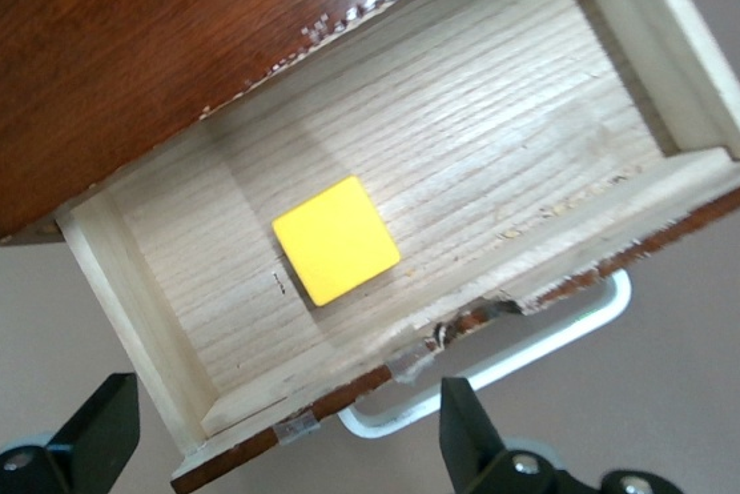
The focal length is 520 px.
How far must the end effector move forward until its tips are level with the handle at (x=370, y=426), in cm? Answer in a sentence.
Along where the gripper points, the separation between its tips and the handle at (x=370, y=426) is 10 cm.

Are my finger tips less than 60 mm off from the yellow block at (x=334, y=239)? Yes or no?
No.

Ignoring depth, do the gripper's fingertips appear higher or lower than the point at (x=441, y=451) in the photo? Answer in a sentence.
The gripper's fingertips are higher in the photo.

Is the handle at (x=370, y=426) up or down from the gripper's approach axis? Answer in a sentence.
In gripper coordinates, the vertical direction toward the handle at (x=370, y=426) is down.

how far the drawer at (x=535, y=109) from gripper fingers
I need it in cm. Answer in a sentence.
Measured from the fingertips, the drawer at (x=535, y=109) is 22 cm away.

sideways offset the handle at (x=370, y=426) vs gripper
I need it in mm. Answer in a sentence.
The left-right offset of the handle at (x=370, y=426) with respect to the end effector is 34 mm to the right.

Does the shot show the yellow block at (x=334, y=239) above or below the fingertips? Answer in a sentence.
In the shot, the yellow block at (x=334, y=239) is above the fingertips.

